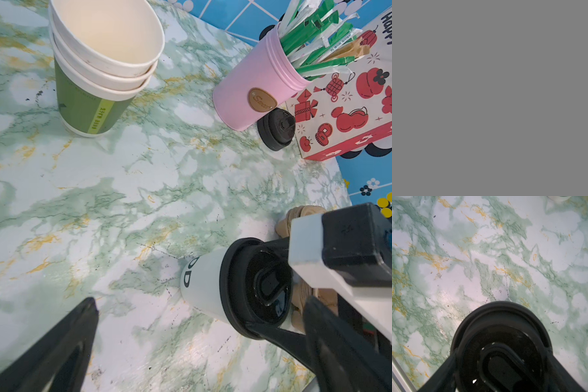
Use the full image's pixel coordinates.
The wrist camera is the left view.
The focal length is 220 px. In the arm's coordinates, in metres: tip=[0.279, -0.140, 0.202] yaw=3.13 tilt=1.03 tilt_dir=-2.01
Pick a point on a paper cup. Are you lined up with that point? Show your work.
Paper cup: pixel (203, 287)
Where the gripper would land if lowered vertically: (95, 297)
Offset right in the image ≈ 0.094 m
Offset up in the image ≈ 0.009 m
Image right, in the arm's axes = (cos(yaw), sin(yaw)) = (cos(3.13), sin(3.13)) = (-1.000, 0.012)
Image up, in the arm's axes = (-sin(yaw), cos(yaw)) = (-0.012, -1.000)
Move = offset right × image right + offset up × image up = 0.094 × (-1.000, 0.012) + 0.009 × (-0.012, -1.000) = (-0.094, -0.008) m
Target = tip + move = (0.279, -0.140) + (-0.094, -0.008) = (0.185, -0.148) m
Length of the move = √((-0.094)² + (-0.008)²) = 0.094 m
Lined up (within 0.02 m)? 0.094 ≥ 0.02, so no
